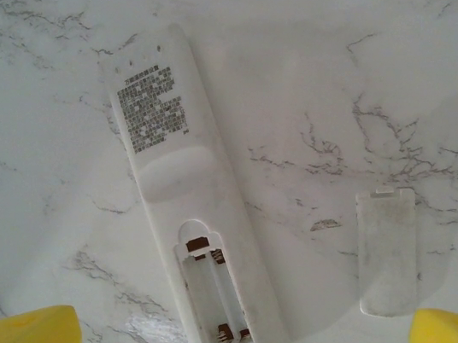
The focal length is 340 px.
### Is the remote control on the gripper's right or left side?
Left

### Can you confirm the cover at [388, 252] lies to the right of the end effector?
Yes

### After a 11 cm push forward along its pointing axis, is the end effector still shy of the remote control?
No

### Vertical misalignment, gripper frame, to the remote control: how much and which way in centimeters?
Up by 0.1 cm

